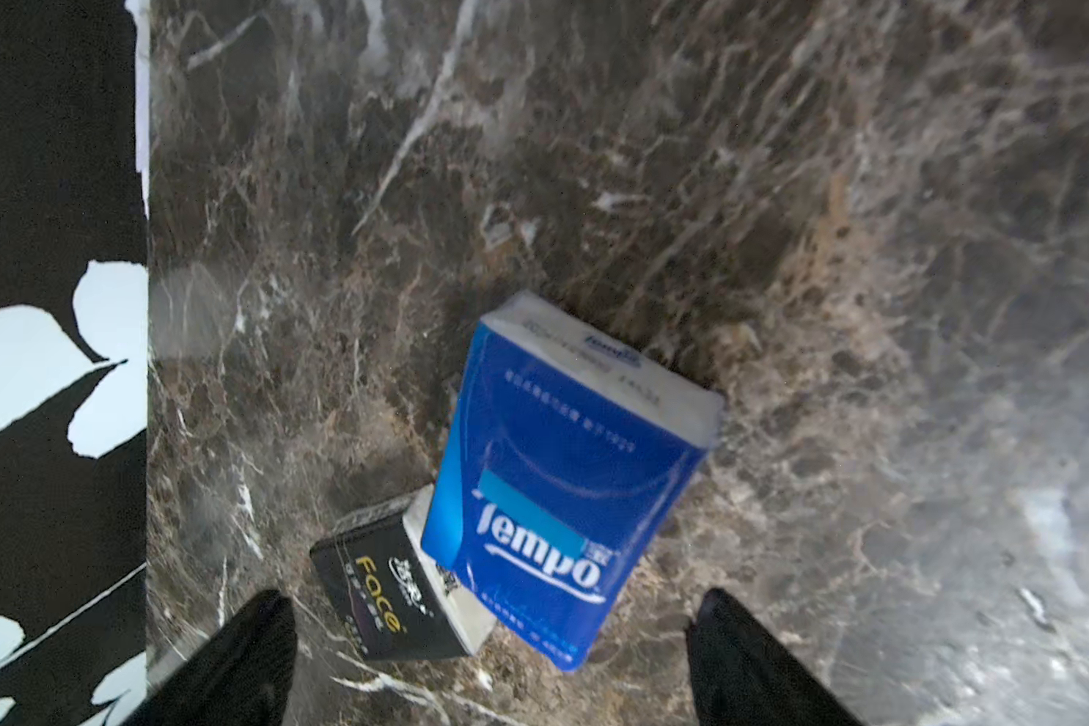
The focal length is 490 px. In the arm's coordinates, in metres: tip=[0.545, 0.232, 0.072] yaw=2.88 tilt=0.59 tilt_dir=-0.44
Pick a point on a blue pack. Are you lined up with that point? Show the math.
Blue pack: at (566, 482)
Where the gripper would land: (545, 529)
Error right in the picture ≈ 0.005 m
Error up in the picture ≈ 0.014 m
Picture right, in the arm's axes = (cos(yaw), sin(yaw)) = (cos(2.88), sin(2.88)) = (-0.966, 0.259)
Picture up, in the arm's axes = (-sin(yaw), cos(yaw)) = (-0.259, -0.966)
Move = error right * picture right + error up * picture up = 0.005 * (-0.966, 0.259) + 0.014 * (-0.259, -0.966) = (-0.008, -0.012) m
New position = tip + move = (0.545, 0.232) + (-0.008, -0.012) = (0.537, 0.220) m
Distance to move = sqrt((-0.008)^2 + (-0.012)^2) = 0.014 m
Lined up (within 0.02 m)? 0.014 < 0.02, so yes
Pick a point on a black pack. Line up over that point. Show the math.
Black pack: at (391, 583)
Where the gripper would land: (545, 529)
Error right in the picture ≈ -0.058 m
Error up in the picture ≈ -0.054 m
Picture right, in the arm's axes = (cos(yaw), sin(yaw)) = (cos(2.88), sin(2.88)) = (-0.966, 0.259)
Picture up, in the arm's axes = (-sin(yaw), cos(yaw)) = (-0.259, -0.966)
Move = error right * picture right + error up * picture up = -0.058 * (-0.966, 0.259) + (-0.054) * (-0.259, -0.966) = (0.070, 0.037) m
New position = tip + move = (0.545, 0.232) + (0.070, 0.037) = (0.615, 0.269) m
Distance to move = sqrt(0.070^2 + 0.037^2) = 0.079 m
Lined up before the move (within 0.02 m)? 0.079 >= 0.02, so no
